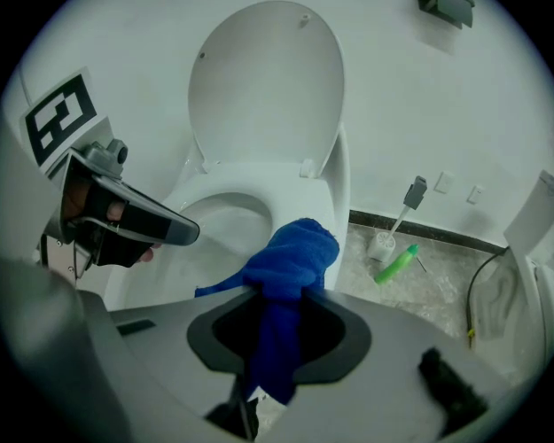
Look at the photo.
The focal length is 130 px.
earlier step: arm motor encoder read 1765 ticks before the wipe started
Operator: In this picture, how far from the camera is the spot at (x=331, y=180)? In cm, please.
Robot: 21.1 centimetres.
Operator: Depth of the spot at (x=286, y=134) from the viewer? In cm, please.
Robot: 23.6 centimetres.
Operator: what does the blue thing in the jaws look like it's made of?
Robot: soft fabric
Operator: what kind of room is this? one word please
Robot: bathroom
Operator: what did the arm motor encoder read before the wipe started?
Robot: 1765 ticks
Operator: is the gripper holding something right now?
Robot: yes, it is
